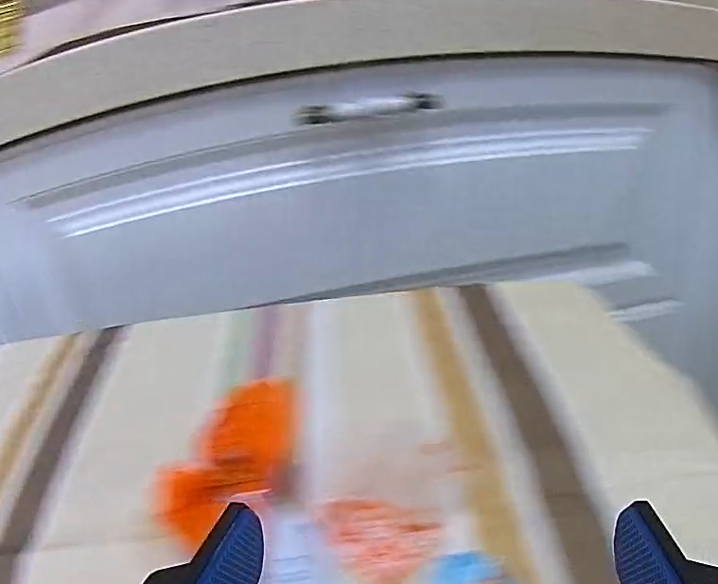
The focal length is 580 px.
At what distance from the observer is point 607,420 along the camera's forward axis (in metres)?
0.28

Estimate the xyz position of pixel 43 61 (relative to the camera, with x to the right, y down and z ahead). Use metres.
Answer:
(-0.269, -0.197, 0.412)

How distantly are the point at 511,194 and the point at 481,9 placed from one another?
19.3cm

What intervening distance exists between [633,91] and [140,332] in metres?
0.52

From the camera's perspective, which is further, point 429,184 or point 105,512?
point 429,184

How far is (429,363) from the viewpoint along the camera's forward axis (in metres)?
0.35

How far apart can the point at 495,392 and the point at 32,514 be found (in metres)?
0.27

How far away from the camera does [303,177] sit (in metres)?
0.53

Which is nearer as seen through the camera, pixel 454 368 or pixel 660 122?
pixel 454 368

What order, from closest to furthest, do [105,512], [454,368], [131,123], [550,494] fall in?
[550,494] < [105,512] < [454,368] < [131,123]

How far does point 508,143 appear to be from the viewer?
1.803ft

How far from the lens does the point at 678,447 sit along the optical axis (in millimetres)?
258

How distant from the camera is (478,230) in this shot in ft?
1.92

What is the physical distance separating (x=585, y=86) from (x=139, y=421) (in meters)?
0.50

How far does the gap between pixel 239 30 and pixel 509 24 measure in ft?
0.76

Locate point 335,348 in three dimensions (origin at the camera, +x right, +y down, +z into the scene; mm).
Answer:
(-16, 37, 380)

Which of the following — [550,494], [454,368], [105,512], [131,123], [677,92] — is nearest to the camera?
[550,494]

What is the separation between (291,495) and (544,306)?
0.23 meters

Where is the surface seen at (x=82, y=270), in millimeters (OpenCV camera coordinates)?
(-269, -27, 523)

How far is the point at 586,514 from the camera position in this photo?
0.23m

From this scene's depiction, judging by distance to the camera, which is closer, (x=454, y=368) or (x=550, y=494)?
(x=550, y=494)

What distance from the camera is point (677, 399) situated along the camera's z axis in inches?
11.45

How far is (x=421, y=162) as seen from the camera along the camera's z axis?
1.779ft
